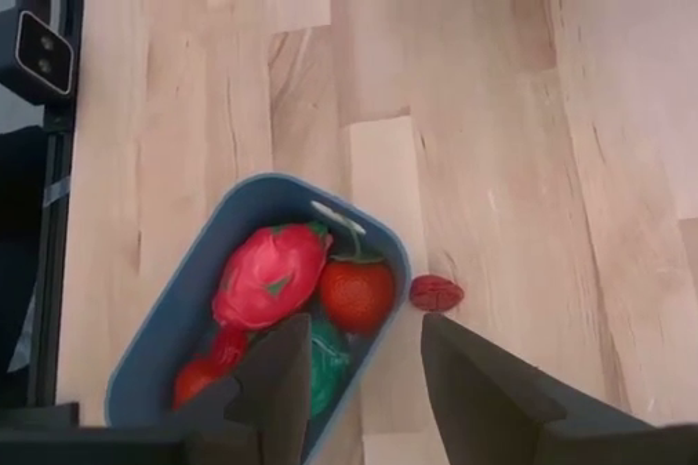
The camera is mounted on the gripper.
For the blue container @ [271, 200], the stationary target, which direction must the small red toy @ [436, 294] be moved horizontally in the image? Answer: left
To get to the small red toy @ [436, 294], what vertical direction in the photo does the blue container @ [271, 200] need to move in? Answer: down
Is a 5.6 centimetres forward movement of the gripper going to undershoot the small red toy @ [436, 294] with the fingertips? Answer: yep
